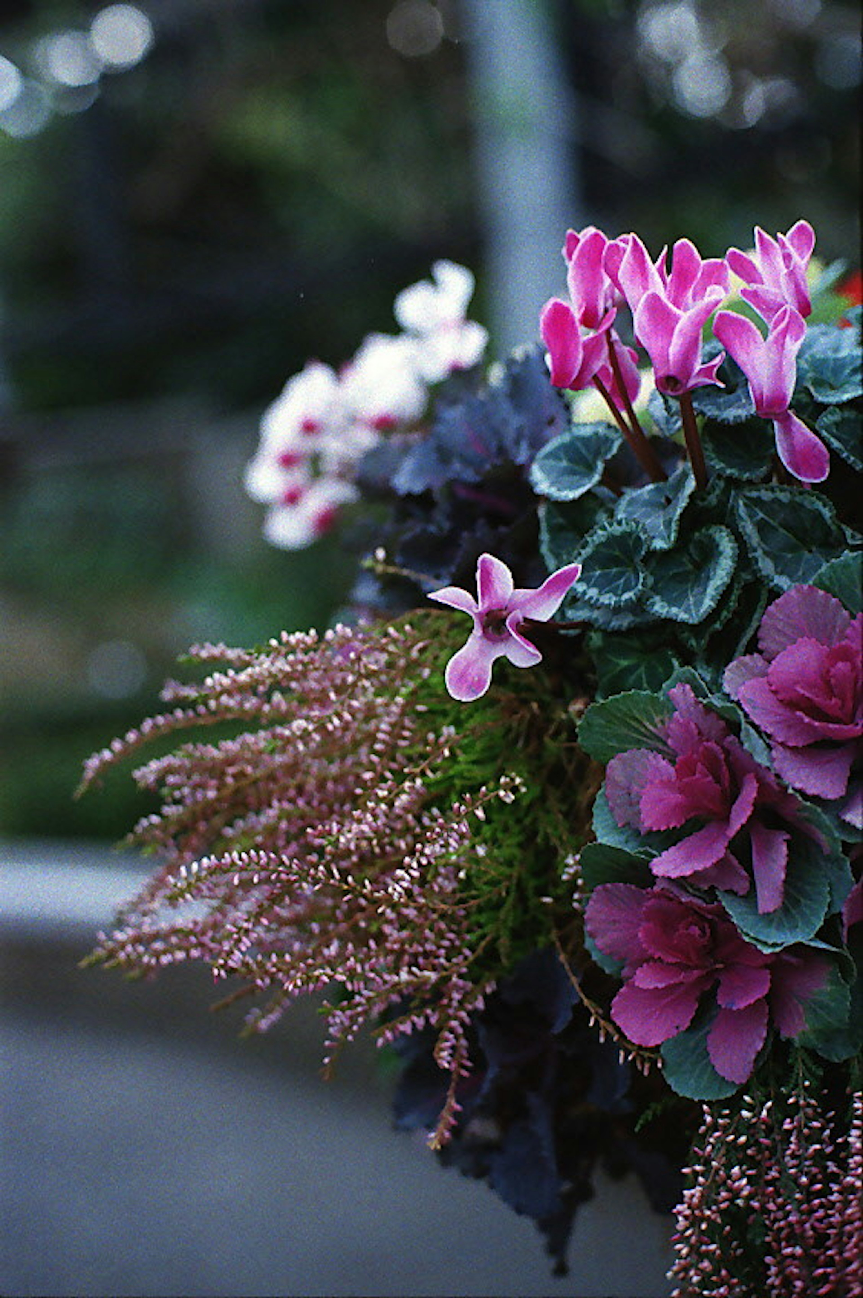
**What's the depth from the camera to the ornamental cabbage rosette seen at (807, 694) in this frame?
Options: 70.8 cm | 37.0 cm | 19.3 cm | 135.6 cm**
70.8 cm

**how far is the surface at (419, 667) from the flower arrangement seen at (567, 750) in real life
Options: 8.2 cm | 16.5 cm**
8.2 cm

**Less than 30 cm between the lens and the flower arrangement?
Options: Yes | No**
No

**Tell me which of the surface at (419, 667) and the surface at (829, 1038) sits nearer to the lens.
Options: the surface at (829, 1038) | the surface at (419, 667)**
the surface at (829, 1038)

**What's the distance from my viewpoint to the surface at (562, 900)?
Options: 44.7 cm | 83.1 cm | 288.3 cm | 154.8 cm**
83.1 cm

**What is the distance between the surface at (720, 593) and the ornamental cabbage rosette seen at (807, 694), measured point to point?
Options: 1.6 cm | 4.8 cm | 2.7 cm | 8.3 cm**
8.3 cm

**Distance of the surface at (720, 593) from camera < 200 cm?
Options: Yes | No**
Yes

